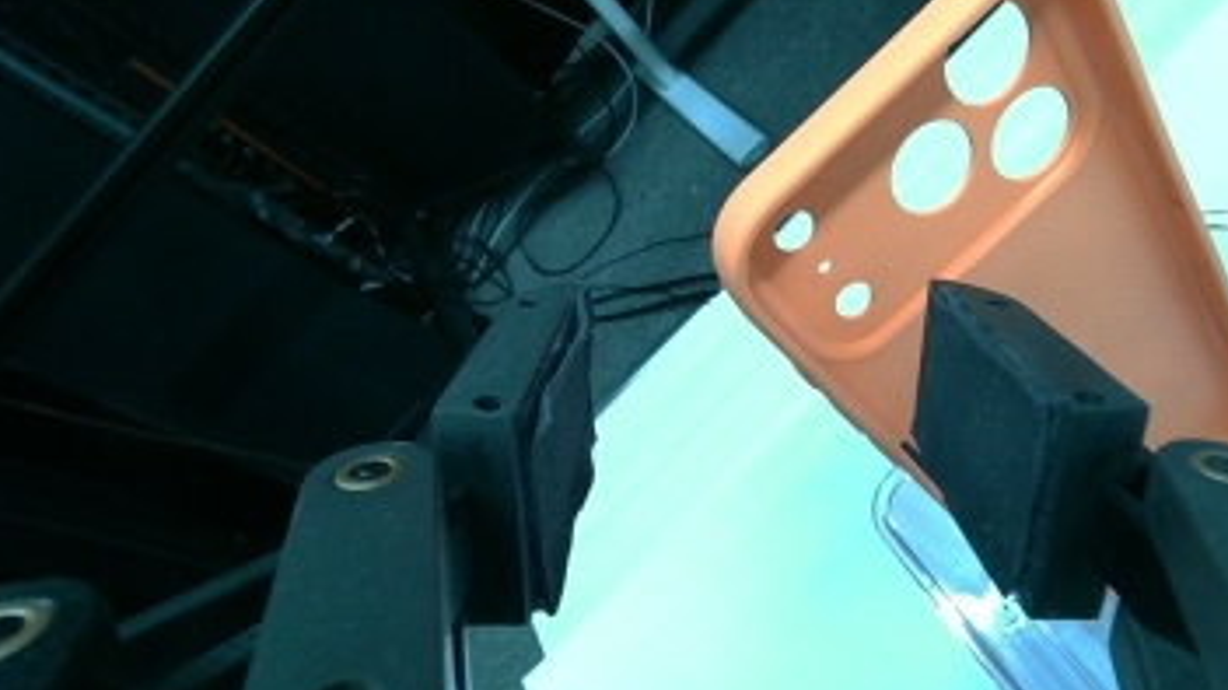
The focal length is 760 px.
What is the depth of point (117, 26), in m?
1.30
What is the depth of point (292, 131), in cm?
148.6
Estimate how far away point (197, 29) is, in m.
1.31
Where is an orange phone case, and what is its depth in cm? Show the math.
Pixel: (1079, 236)
Endpoints: (780, 346), (1184, 179)
Size in pixels = √((1184 − 780)² + (346 − 179)²) = 437 px
Real size ≈ 8.0 cm
Depth = focal length × real size / size in pixels = 760 × 8.0 / 437 = 13.9 cm
